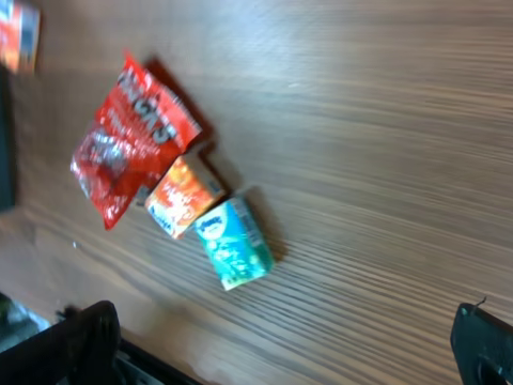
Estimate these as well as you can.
Query: is the robot's hand on the left or right of the red crinkly snack bag at (144, 128) in this shot?
Result: Right.
Query: State whether the gripper appears to the left or right of the small orange carton at (187, 191) in the photo.
Result: Right.
Query: Would moving the gripper ahead by 20 inches carry its fingertips past the small orange carton at (187, 191)? Yes or no?
Result: Yes.
Query: in the photo, does the small orange carton at (187, 191) have to go down or up to get to the red crinkly snack bag at (144, 128)?
Result: Up.
